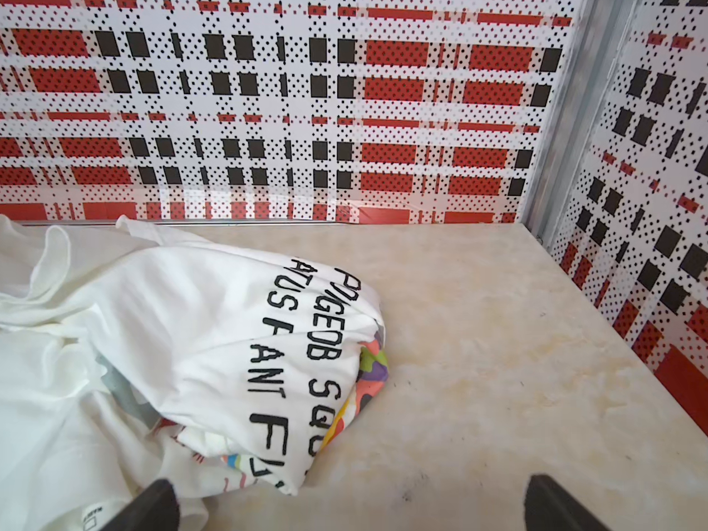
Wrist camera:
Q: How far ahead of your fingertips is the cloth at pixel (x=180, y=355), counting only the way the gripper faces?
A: 11.0 centimeters
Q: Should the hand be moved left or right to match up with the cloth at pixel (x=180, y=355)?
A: left
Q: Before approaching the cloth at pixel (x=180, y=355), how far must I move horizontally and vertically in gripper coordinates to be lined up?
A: 9.5 centimeters to the left, then 3.8 centimeters down
